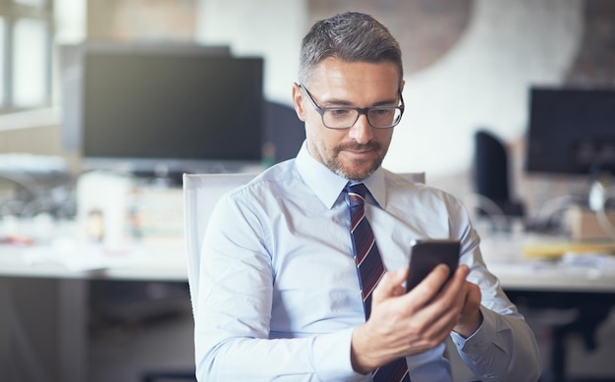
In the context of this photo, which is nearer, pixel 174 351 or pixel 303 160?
pixel 303 160

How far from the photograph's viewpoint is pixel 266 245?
146 cm

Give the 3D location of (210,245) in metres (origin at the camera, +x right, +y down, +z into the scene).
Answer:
(-0.16, 0.09, 1.44)

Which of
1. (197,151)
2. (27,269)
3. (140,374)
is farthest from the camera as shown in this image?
(140,374)

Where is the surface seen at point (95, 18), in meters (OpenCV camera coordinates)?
(-1.45, -1.19, 5.82)

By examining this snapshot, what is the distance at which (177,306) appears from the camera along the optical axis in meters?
5.12

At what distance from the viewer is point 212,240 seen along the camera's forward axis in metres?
1.45

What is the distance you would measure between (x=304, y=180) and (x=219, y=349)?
1.27 feet

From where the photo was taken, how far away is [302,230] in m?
1.50

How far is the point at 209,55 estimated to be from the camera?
2.93 m

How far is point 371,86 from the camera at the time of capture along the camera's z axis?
1402 millimetres

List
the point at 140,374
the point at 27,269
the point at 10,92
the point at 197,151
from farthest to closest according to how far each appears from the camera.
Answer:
the point at 10,92 → the point at 140,374 → the point at 197,151 → the point at 27,269

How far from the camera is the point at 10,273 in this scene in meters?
2.37

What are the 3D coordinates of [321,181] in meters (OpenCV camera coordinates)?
(0.03, -0.02, 1.54)

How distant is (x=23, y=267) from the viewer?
7.76 feet

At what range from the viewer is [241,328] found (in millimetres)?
1326

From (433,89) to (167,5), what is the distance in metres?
1.96

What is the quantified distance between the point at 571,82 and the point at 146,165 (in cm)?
375

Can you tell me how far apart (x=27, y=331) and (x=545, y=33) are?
13.5ft

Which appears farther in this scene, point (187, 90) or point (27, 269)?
point (187, 90)

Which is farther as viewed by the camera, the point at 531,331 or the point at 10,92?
the point at 10,92

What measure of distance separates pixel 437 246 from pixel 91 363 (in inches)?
127

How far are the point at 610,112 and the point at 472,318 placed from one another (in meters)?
1.96
